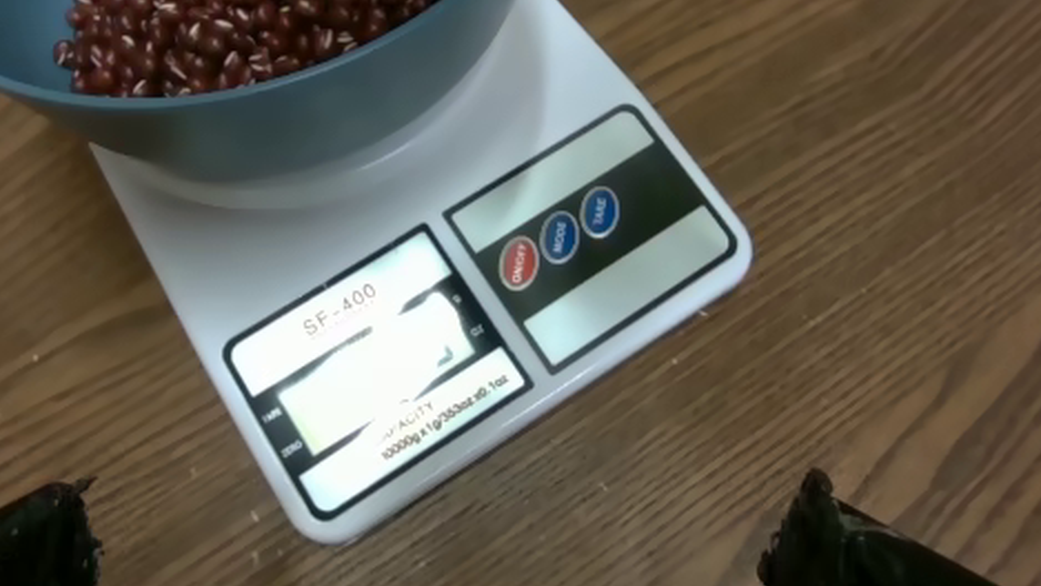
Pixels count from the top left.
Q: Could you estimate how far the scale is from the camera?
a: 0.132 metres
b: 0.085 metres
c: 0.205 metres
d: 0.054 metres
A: c
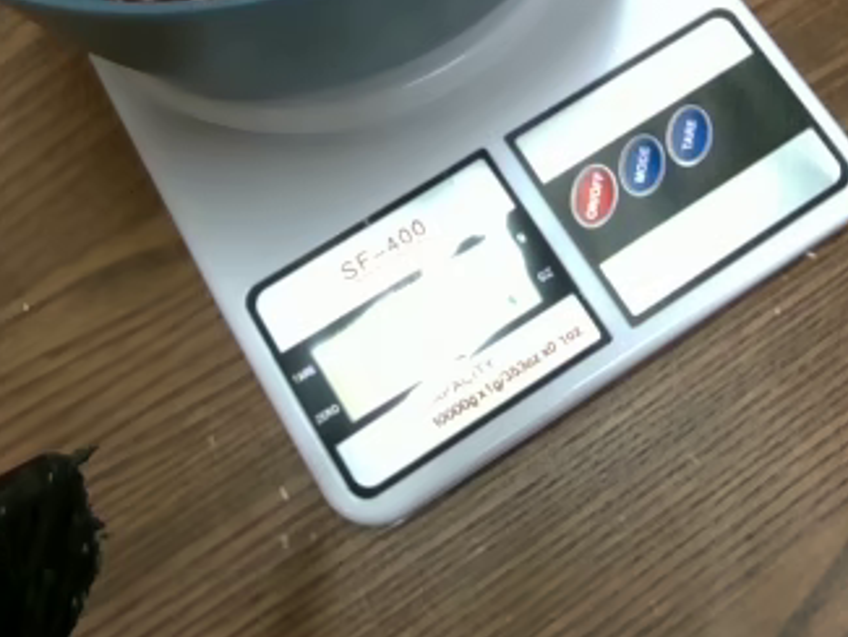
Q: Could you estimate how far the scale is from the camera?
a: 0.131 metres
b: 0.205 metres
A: b
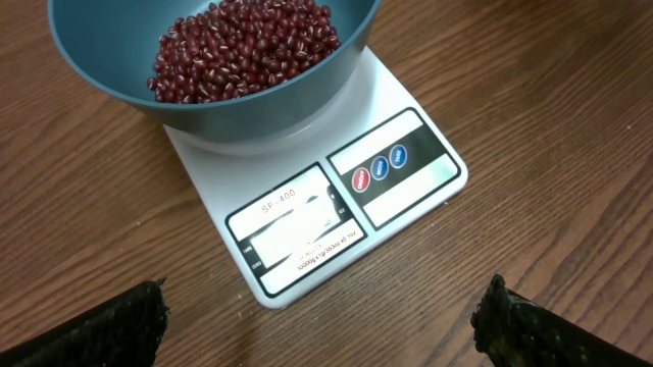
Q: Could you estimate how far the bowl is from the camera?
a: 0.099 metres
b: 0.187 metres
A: b
